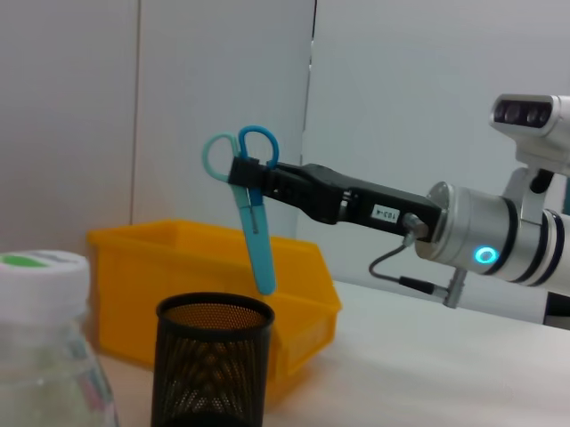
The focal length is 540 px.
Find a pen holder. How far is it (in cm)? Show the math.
Pixel: (215, 360)
Opposite edges: (155, 358), (267, 364)
Apparent size = sqrt((267 - 155)^2 + (364 - 358)^2) = 112 px
True size ≈ 7.5 cm
Depth = focal length * true size / apparent size = 540 * 7.5 / 112 = 36.2 cm
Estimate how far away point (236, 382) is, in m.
0.36
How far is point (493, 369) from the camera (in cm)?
59.3
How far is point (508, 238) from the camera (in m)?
0.40
